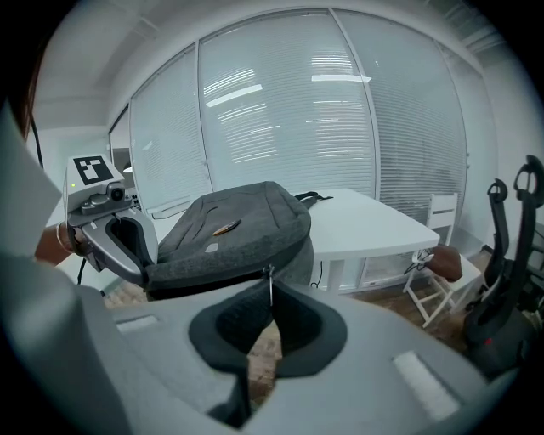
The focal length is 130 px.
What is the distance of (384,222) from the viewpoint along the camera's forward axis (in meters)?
0.24

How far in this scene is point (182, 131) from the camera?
756 mm

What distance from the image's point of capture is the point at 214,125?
2.343 ft

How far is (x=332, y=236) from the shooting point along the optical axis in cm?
22.7

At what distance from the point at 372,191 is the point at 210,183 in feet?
3.58

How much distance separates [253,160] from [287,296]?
80.2 centimetres

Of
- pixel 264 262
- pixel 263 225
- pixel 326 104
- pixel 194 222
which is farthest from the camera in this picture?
pixel 326 104

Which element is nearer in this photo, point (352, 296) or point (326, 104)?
point (326, 104)

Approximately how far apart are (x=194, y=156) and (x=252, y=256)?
3.314 feet

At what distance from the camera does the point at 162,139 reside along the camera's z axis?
31.77 inches

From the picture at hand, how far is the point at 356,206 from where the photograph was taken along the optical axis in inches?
14.85

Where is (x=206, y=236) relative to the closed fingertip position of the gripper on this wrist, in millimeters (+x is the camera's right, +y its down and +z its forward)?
(-123, -15, 126)

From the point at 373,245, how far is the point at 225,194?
438 millimetres

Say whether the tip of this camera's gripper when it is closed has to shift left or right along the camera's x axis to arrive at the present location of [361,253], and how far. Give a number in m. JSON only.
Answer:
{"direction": "right", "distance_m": 0.149}

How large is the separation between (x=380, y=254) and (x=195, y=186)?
1.09m

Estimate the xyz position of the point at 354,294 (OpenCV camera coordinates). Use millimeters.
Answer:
(736, 690, 927)

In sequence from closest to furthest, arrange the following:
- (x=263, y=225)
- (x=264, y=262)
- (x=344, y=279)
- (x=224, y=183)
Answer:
(x=264, y=262), (x=263, y=225), (x=224, y=183), (x=344, y=279)

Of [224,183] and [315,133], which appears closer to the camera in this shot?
[315,133]

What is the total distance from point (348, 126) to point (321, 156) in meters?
0.25

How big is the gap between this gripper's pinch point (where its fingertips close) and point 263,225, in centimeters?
12.5

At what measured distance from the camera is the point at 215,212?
0.35 metres

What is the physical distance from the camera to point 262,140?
0.71 m

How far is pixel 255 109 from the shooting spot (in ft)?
2.11

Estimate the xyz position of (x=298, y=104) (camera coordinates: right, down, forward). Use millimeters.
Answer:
(153, -658, 593)

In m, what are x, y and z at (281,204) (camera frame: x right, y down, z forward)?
(0.021, -0.029, 0.284)

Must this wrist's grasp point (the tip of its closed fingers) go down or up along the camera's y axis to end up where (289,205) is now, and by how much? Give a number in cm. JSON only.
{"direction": "up", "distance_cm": 7.8}

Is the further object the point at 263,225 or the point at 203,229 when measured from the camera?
the point at 203,229
